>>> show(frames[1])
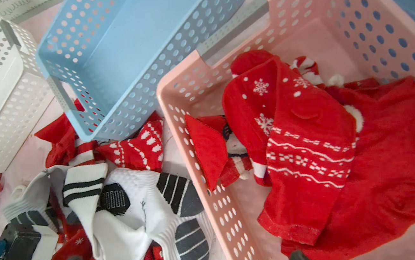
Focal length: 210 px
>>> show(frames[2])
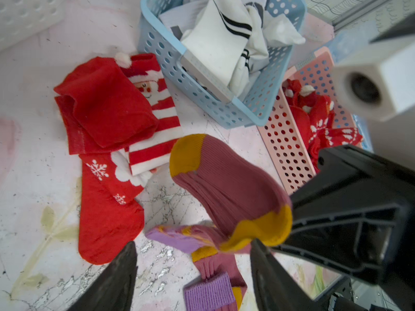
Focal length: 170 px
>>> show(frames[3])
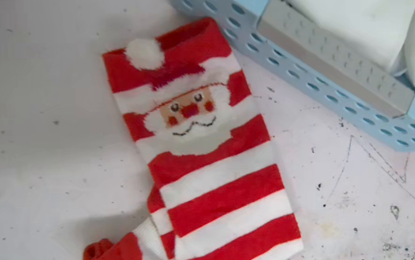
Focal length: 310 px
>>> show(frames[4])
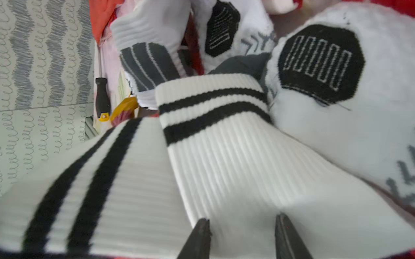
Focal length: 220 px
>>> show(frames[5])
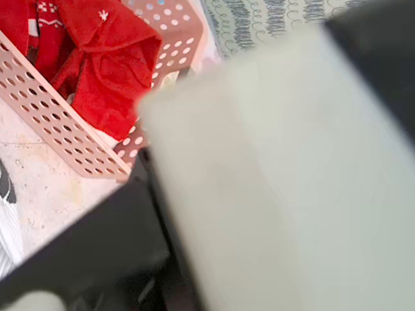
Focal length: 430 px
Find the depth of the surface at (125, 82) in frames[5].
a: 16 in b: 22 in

a

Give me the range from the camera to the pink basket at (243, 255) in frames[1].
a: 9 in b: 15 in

a

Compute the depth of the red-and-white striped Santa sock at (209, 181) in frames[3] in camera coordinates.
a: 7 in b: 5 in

a

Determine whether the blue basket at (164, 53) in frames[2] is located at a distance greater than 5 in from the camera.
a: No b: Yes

b

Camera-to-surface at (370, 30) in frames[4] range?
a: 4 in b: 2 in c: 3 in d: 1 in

a

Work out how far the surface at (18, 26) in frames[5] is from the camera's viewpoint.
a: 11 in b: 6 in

a

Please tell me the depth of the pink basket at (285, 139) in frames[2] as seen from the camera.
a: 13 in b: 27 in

a

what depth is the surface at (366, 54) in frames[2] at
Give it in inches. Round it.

4 in

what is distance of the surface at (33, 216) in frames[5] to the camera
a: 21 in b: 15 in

b

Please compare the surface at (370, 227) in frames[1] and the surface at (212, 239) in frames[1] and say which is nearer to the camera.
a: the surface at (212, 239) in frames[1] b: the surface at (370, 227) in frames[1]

b

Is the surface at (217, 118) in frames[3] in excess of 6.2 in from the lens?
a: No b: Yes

b

